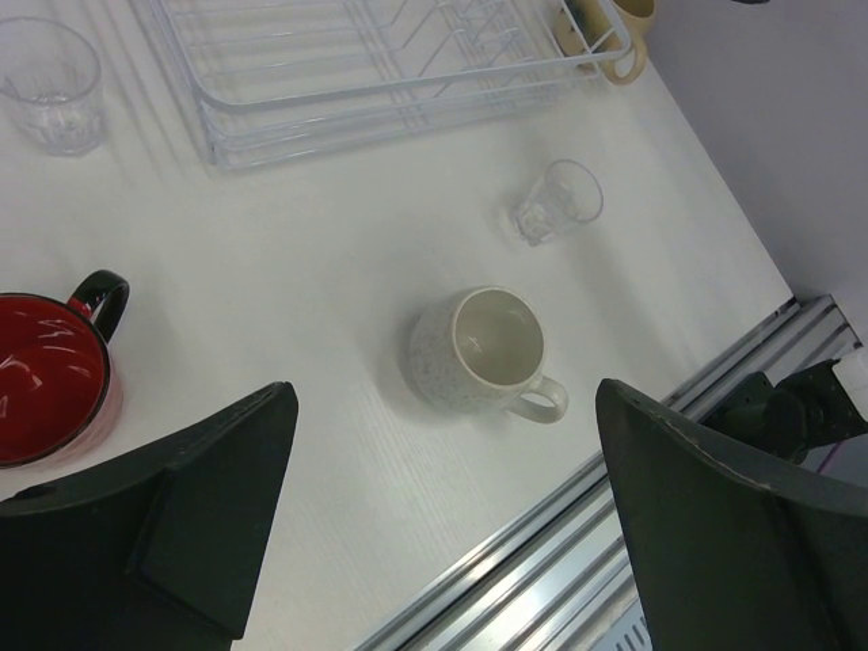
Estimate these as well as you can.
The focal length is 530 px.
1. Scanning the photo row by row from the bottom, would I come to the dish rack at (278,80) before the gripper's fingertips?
no
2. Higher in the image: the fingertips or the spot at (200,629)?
the fingertips
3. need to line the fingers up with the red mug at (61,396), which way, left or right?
left
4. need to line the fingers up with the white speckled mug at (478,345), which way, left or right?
right
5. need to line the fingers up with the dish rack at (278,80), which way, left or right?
left
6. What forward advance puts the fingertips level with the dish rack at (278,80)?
around 38.5 cm
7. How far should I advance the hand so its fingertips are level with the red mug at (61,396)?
around 9.8 cm
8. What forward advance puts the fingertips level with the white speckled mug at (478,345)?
around 18.6 cm
